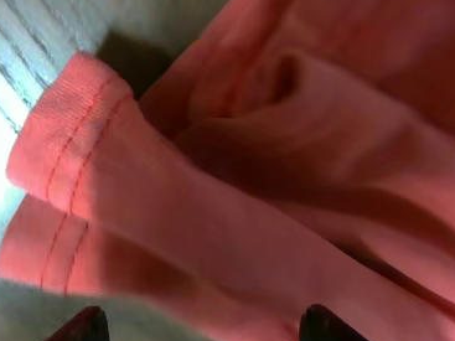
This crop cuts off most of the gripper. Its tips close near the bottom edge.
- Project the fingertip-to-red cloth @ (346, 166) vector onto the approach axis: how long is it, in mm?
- 50 mm.
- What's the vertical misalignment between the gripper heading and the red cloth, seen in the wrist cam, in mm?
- 19 mm up.
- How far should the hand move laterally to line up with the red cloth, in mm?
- 47 mm to the right.
